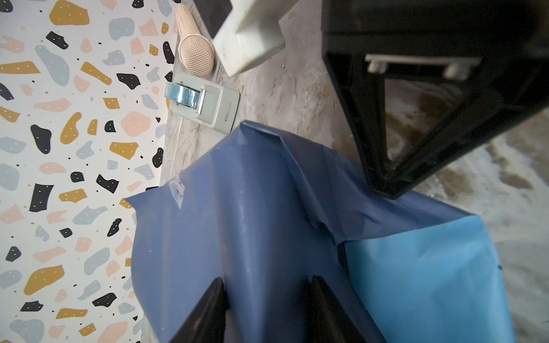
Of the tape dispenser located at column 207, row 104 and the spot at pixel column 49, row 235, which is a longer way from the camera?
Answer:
The spot at pixel column 49, row 235 is more distant.
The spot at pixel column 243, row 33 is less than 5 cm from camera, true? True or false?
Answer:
false
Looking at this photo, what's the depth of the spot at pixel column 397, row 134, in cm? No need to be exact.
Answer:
11 cm from the camera.
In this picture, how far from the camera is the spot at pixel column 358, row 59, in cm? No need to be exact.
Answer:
It's 6 cm away.
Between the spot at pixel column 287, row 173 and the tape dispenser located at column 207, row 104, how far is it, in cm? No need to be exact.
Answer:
~17 cm
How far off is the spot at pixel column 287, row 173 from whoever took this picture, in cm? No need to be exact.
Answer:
Around 9 cm.
